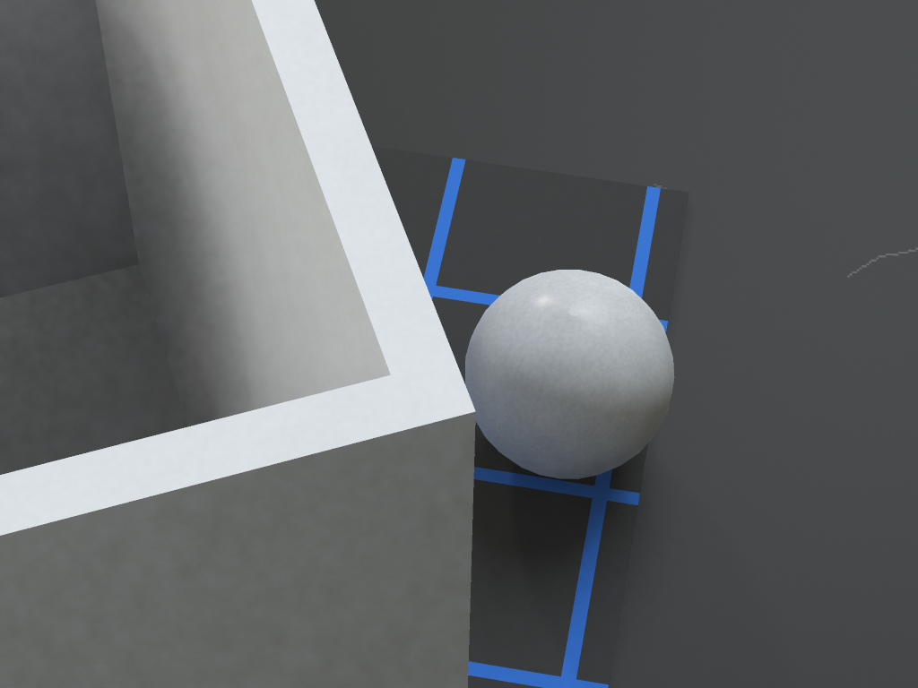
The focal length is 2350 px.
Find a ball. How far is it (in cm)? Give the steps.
Location: (569, 374)
Endpoints: (569, 270), (569, 477)
Apparent span = 477 - 270 = 207 px
Real span ~ 3.9 cm
Distance = focal length * real span / apparent span = 2350 * 3.9 / 207 = 44.3 cm
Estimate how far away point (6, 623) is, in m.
0.204
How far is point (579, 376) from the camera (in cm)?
42.8
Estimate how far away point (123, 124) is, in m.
0.430
